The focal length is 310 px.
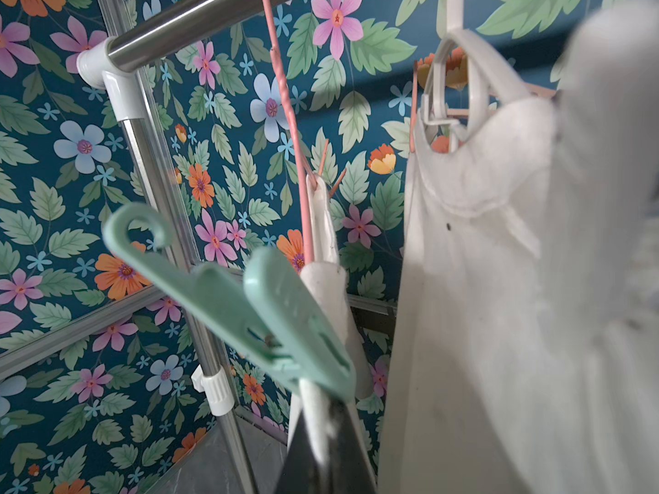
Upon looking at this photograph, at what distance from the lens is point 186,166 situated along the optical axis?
0.633 metres

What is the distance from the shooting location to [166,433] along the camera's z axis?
29.53 inches

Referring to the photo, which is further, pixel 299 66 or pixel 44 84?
pixel 44 84

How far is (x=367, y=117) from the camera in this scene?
1.255ft

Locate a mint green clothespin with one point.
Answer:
(266,312)

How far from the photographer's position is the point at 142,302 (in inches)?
25.38

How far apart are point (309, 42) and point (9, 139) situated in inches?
20.31

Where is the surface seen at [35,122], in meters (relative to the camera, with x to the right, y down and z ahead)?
(-0.506, -0.201, 0.508)

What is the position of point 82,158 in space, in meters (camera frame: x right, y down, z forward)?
(-0.469, -0.157, 0.564)

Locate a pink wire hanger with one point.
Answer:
[290,121]

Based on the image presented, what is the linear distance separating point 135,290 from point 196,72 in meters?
0.443

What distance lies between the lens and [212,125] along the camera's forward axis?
542 millimetres

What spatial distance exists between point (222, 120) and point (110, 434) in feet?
2.185

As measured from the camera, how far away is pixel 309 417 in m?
0.080

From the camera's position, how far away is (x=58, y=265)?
0.546 meters

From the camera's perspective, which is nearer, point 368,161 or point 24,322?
point 368,161

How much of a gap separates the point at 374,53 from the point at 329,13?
7.2 centimetres

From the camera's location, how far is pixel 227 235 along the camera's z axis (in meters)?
0.631

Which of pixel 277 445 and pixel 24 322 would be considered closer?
pixel 24 322
